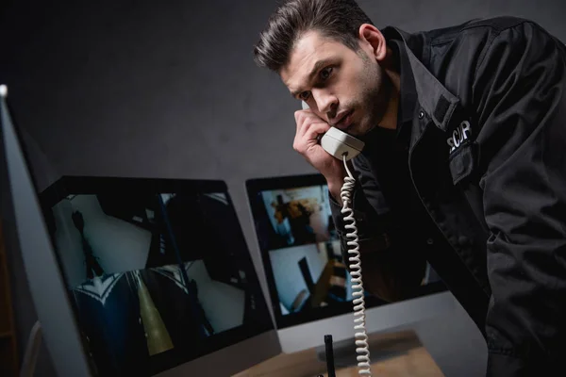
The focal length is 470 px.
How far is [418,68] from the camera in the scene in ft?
3.84

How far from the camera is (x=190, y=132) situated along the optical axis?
2.04 m

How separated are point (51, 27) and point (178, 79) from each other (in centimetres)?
52

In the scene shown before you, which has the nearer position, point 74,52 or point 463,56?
point 463,56

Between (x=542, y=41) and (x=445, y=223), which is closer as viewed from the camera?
(x=542, y=41)

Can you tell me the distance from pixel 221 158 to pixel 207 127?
0.49 feet

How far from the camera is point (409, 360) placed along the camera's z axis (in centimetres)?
133

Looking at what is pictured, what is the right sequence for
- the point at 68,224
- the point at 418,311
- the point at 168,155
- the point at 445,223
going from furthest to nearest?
the point at 168,155 > the point at 418,311 > the point at 445,223 > the point at 68,224

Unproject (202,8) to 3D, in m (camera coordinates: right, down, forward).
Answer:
(-0.36, -0.79, 2.09)

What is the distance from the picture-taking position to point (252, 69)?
7.03 feet

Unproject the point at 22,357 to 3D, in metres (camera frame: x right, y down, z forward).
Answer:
(-1.22, 0.79, 2.22)

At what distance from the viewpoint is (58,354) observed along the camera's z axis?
617mm

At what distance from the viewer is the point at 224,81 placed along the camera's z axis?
2113 millimetres

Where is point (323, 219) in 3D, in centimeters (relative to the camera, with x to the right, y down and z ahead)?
(14, 11, 163)

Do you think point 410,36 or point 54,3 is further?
point 54,3

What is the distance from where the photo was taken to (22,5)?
1.85m

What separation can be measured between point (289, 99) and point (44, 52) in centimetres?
102

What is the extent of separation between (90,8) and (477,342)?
2194mm

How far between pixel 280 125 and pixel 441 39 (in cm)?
104

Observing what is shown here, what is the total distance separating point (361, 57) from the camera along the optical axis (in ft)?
4.34

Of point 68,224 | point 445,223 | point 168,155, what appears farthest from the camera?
point 168,155

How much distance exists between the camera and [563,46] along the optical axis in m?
1.05

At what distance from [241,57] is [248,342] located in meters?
1.32
